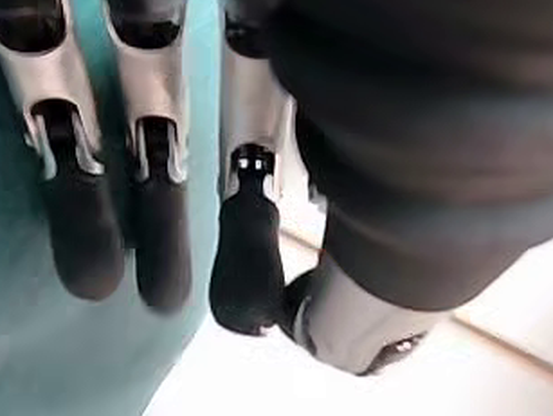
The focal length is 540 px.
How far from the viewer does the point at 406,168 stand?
0.218ft

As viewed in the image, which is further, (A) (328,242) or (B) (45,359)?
(B) (45,359)

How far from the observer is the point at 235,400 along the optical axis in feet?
3.05

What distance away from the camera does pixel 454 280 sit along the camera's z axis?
0.239ft

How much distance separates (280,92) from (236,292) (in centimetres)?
3.3

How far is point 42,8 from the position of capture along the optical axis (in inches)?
3.30

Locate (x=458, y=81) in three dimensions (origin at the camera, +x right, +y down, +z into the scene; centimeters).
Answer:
(1.9, -1.3, 6.1)

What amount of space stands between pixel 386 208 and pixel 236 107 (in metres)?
0.04

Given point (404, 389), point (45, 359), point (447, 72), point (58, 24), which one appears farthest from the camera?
point (404, 389)

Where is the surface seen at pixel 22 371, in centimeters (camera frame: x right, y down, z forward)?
(-5.8, 3.7, 11.8)

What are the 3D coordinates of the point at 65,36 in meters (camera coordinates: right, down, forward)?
(-0.032, -0.025, 0.085)

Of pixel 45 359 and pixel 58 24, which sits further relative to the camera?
pixel 45 359

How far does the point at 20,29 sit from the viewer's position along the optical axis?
0.08 metres

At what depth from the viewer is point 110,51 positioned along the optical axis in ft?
0.33

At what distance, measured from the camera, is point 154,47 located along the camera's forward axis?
0.310 ft

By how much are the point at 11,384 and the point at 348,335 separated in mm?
82

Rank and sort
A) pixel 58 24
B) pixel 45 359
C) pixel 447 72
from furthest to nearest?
pixel 45 359, pixel 58 24, pixel 447 72

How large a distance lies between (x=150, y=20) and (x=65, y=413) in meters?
0.10

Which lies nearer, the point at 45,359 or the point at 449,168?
the point at 449,168

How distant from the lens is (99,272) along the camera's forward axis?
9.8 centimetres

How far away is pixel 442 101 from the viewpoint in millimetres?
62

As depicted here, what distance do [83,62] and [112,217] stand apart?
0.088ft
